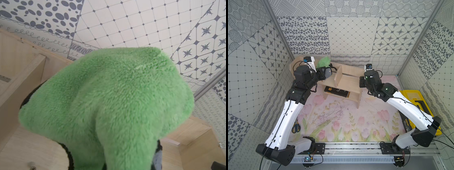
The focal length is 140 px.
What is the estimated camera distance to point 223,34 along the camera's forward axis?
0.543 meters

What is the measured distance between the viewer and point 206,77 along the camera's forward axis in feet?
2.449

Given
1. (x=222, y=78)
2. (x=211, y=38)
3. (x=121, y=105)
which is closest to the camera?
(x=121, y=105)

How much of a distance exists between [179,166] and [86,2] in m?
0.489

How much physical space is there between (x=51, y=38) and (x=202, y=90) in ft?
2.842

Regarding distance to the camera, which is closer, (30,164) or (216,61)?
(30,164)

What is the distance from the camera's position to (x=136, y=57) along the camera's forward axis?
8.8 centimetres

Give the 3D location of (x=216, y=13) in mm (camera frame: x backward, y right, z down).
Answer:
(-470, 404, -260)

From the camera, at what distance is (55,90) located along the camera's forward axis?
0.361ft

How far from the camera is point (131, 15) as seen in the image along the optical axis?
438 mm

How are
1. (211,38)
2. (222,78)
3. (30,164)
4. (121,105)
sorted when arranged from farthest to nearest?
1. (222,78)
2. (211,38)
3. (30,164)
4. (121,105)

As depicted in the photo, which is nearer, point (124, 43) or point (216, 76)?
point (124, 43)

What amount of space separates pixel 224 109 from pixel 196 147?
1.885 feet

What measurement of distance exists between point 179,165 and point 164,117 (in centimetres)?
35.3

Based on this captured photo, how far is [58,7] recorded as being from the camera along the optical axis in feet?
1.291

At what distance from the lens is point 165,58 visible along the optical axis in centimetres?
8.5

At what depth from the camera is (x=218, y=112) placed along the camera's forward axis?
745 millimetres

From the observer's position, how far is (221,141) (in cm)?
71.5

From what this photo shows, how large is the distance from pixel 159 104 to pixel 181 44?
1.896ft

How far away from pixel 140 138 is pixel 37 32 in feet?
1.576

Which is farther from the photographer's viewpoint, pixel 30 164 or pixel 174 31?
pixel 174 31

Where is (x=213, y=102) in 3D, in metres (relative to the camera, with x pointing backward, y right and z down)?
(-0.775, 0.614, 0.100)

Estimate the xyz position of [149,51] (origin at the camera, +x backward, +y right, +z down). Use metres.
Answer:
(-0.090, 0.025, -0.022)
